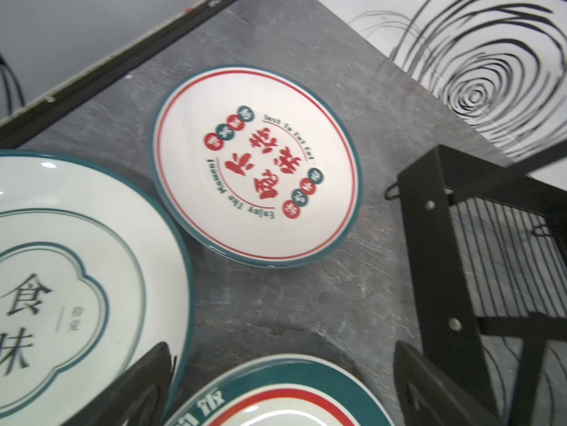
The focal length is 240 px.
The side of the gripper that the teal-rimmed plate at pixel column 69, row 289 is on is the left.
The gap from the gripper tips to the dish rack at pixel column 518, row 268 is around thirty-nine centimetres.
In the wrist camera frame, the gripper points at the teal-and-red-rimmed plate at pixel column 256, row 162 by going up.
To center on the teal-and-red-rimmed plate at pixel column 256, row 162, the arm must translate left.
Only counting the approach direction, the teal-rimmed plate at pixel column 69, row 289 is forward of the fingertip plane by six centimetres.
